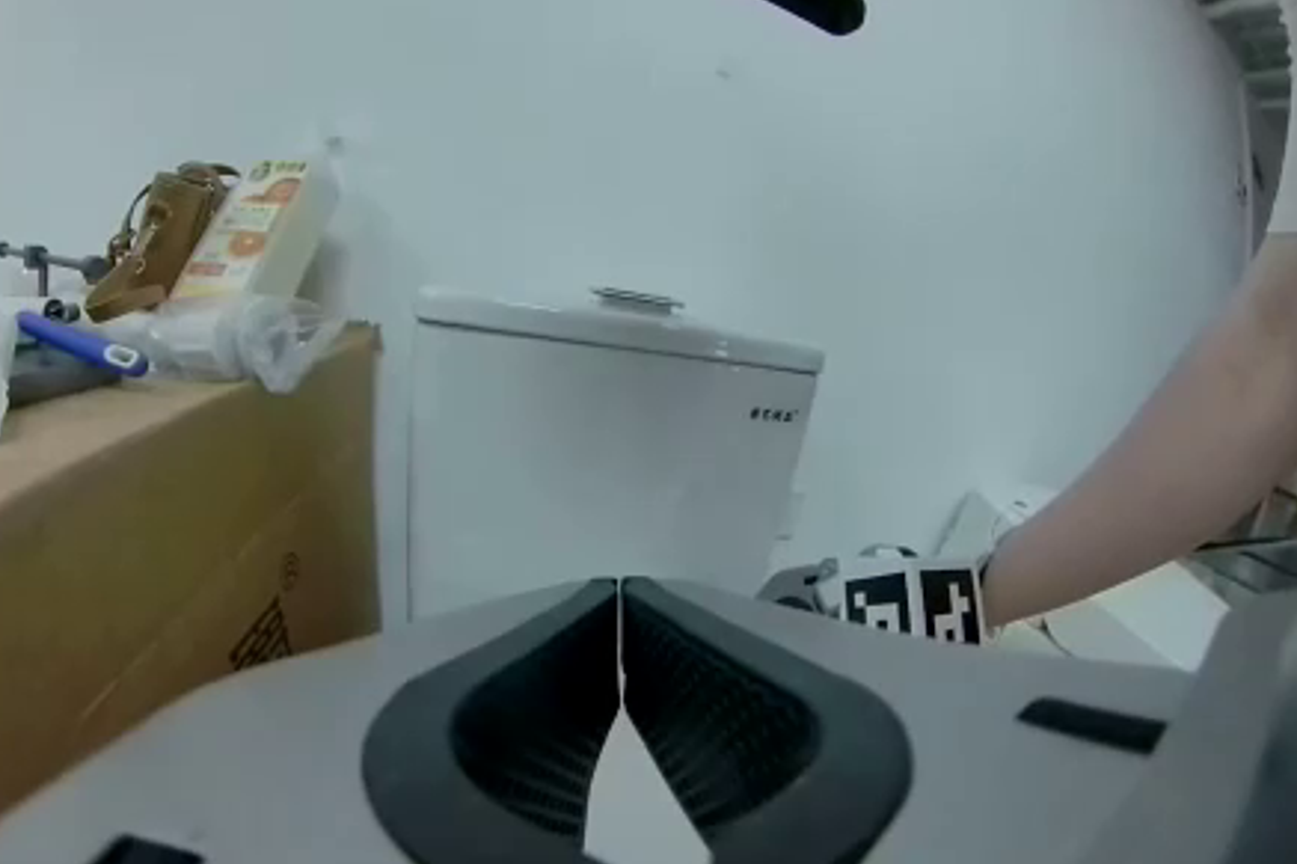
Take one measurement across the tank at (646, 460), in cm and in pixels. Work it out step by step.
True span: about 33.8 cm
Edges: (411, 452), (797, 466)
Span in the image = sqrt((797 - 411)^2 + (466 - 452)^2) = 386 px
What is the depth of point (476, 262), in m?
0.521
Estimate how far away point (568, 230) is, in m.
0.531
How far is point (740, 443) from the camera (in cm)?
38.1
